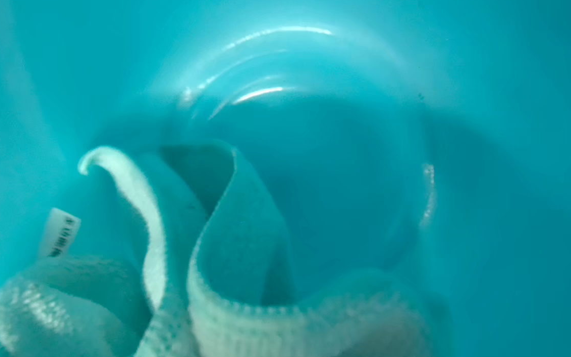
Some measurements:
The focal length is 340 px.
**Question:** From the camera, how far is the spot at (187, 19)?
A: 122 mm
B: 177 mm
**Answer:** A

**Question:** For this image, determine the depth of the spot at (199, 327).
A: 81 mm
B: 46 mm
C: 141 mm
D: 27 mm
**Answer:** A

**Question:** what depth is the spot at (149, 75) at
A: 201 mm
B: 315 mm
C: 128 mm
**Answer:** C

